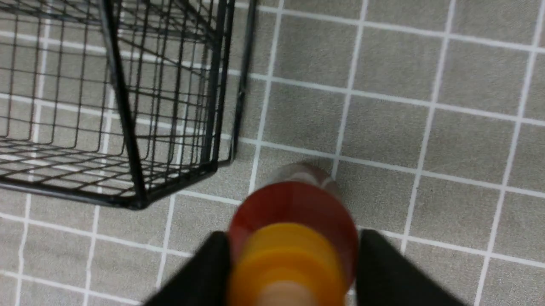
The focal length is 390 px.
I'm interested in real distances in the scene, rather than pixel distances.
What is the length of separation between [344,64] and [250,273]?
0.170 meters

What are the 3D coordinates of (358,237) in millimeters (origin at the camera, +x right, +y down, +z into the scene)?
(23, 23, 115)

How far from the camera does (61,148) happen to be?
24.0cm

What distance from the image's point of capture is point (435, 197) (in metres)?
0.231

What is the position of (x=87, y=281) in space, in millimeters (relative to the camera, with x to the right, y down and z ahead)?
(-123, 77, 247)

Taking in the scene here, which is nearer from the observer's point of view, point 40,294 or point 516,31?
point 516,31

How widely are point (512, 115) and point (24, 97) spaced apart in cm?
29.4

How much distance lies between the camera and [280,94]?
23.2 centimetres

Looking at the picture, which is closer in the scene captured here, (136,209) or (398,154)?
(136,209)

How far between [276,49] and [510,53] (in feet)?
0.443

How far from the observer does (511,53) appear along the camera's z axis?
0.223m

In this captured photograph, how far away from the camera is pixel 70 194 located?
0.386 ft

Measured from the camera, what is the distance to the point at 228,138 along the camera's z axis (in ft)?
0.770

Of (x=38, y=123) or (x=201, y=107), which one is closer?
(x=201, y=107)

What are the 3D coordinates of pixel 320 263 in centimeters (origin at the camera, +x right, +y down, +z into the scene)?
(0.9, 2.3, 8.6)

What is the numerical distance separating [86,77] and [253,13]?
4.28 inches

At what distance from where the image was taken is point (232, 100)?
233mm

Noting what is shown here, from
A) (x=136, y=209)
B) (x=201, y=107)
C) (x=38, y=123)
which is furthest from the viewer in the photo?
(x=38, y=123)

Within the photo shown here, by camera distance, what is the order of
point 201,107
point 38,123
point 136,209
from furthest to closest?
point 38,123, point 201,107, point 136,209

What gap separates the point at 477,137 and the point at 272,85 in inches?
4.88

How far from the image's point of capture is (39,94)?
0.239 metres

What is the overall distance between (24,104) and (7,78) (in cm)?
2.0

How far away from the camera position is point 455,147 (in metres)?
0.229
